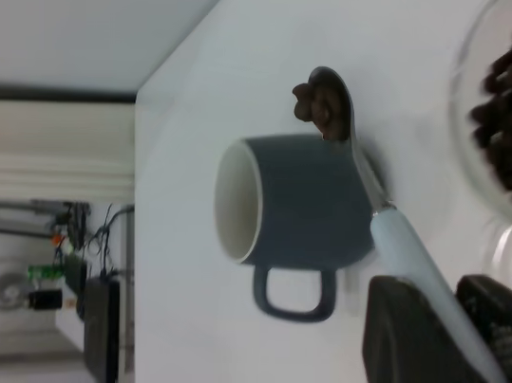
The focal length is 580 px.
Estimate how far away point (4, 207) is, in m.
2.21
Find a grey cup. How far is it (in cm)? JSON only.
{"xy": [293, 209], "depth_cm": 33.4}
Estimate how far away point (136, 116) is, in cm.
97.5
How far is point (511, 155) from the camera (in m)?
0.20
